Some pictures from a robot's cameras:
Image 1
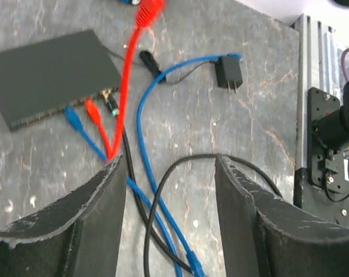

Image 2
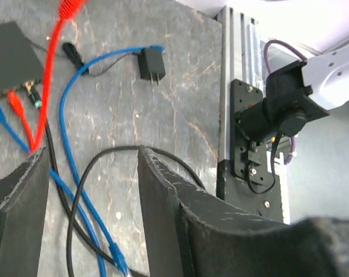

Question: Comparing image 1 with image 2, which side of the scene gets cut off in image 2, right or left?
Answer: left

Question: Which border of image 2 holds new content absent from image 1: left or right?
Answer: right

